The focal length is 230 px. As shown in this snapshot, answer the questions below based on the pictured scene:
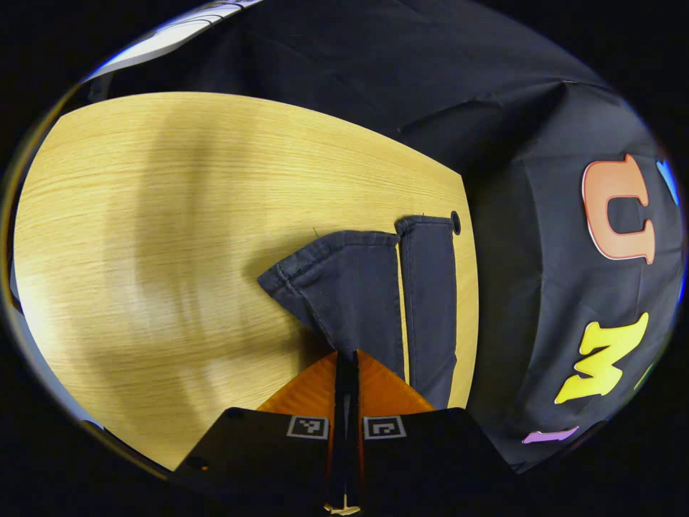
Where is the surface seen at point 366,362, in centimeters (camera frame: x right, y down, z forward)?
(1.3, 7.1, 12.5)

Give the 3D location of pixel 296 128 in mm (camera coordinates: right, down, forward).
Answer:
(-46, -138, 181)

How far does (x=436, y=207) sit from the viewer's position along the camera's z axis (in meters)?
0.368

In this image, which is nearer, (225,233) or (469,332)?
(225,233)

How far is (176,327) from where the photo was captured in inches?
4.36

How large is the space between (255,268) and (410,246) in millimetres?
188

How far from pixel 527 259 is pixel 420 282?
0.387 m

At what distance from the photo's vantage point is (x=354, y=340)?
19.7 centimetres

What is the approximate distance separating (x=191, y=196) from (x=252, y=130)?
0.269ft

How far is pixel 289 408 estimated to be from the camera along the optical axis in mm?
76

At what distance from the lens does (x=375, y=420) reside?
0.064 meters

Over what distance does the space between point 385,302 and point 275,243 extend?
133 millimetres

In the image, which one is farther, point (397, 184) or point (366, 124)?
point (366, 124)

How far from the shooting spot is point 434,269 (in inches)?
12.53

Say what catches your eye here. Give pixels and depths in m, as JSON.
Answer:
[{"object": "light wooden table", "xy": [181, 215], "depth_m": 0.119}, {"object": "cuff", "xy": [342, 283], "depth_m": 0.193}]

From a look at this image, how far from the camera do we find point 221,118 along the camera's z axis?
0.131 m

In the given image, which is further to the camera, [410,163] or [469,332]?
[469,332]

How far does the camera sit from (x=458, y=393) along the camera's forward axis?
0.475m
